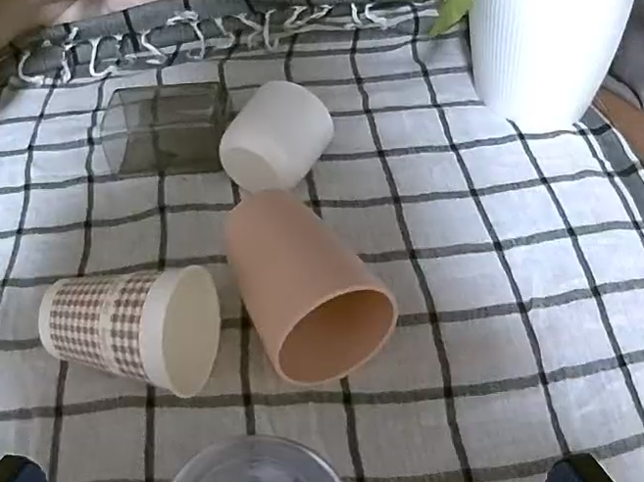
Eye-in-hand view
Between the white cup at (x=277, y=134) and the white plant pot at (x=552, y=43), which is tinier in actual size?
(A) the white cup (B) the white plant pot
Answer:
A
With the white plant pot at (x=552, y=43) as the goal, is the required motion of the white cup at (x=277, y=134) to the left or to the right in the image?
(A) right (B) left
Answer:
A
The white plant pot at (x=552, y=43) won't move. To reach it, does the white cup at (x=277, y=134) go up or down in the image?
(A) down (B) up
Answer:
B
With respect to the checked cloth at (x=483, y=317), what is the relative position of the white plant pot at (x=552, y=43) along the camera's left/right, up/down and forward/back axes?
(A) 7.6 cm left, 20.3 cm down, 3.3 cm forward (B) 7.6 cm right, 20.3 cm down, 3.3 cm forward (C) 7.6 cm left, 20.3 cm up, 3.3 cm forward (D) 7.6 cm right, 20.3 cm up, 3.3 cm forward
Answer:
D
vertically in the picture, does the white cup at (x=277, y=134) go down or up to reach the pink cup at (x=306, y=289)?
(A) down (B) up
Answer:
A
